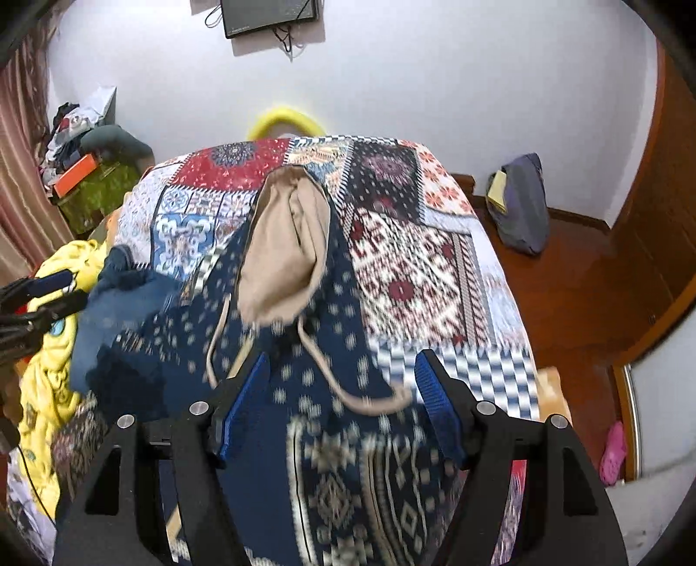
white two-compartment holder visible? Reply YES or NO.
NO
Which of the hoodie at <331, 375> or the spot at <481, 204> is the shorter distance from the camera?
the hoodie at <331, 375>
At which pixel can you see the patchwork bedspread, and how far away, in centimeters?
<418, 261>, 38.1 centimetres
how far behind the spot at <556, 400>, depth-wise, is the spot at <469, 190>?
around 38.2 centimetres
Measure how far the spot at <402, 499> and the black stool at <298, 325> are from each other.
not visible
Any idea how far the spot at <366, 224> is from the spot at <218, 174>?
around 34.2 centimetres
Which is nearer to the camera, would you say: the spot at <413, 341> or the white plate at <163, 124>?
not in frame
